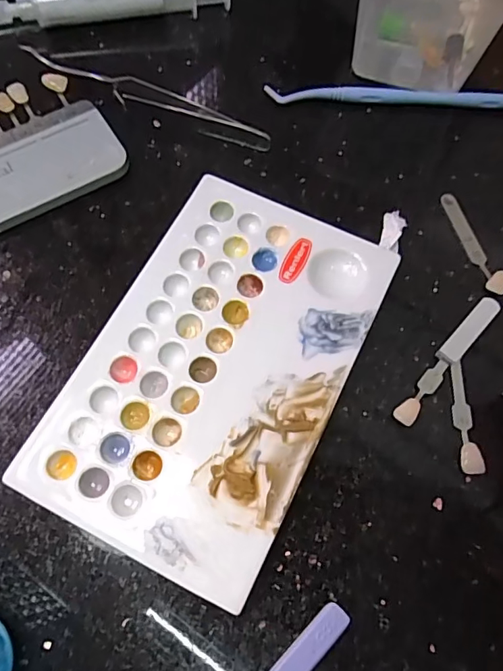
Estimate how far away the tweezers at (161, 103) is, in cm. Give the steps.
Edges: (20, 49), (270, 141)
True size across the line of sight ≈ 13.1 cm
Size in the image = √((270 − 20)² + (141 − 49)²) = 266 px
Focal length ≈ 490 px
Depth = focal length × true size ÷ size in the image = 490 × 13.1 ÷ 266 = 24.1 cm
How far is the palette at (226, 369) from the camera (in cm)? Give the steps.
Edges: (398, 219), (206, 601)
True size across the line of sight ≈ 16.9 cm
Size in the image = √((398 − 206)² + (601 − 219)²) = 428 px
Depth = focal length × true size ÷ size in the image = 490 × 16.9 ÷ 428 = 19.3 cm
